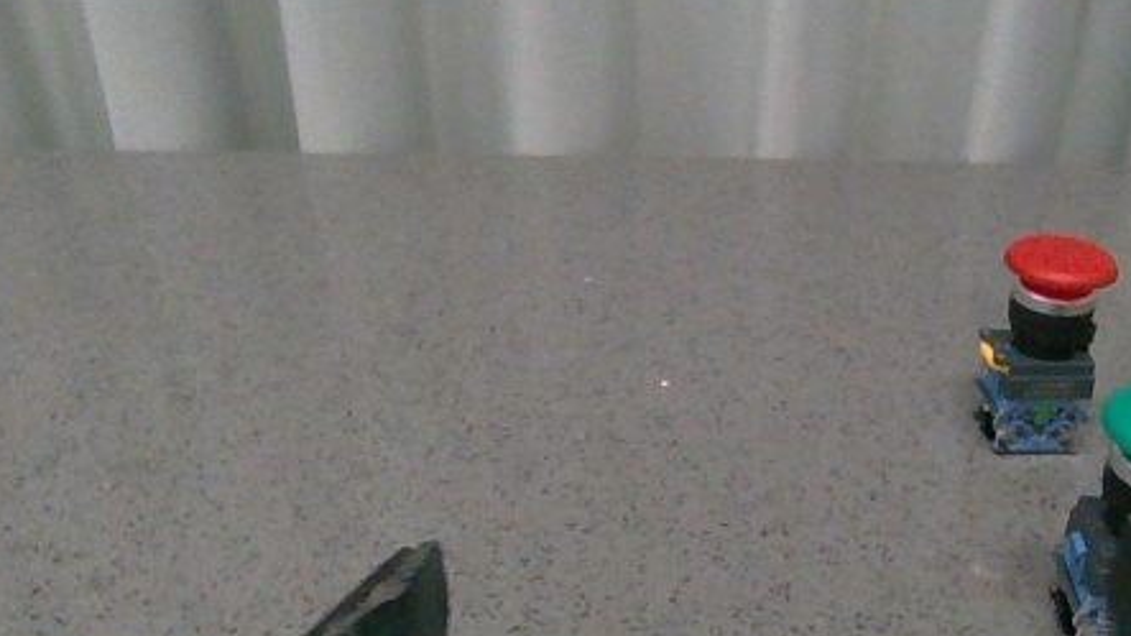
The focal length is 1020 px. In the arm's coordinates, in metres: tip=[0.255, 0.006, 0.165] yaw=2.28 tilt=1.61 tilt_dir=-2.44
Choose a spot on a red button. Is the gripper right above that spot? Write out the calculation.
Red button: at (1042, 343)
Spot straight below the gripper: below the image
Offset right in the image ≈ 0.126 m
Offset up in the image ≈ 0.237 m
Image right, in the arm's axes = (cos(yaw), sin(yaw)) = (cos(2.28), sin(2.28)) = (-0.651, 0.759)
Image up, in the arm's axes = (-sin(yaw), cos(yaw)) = (-0.759, -0.651)
Move = offset right × image right + offset up × image up = 0.126 × (-0.651, 0.759) + 0.237 × (-0.759, -0.651) = (-0.262, -0.059) m
Goal = tip + move = (0.255, 0.006) + (-0.262, -0.059) = (-0.007, -0.053) m
Length of the move = √((-0.262)² + (-0.059)²) = 0.269 m
Lined up (within 0.02 m)? 0.269 ≥ 0.02, so no
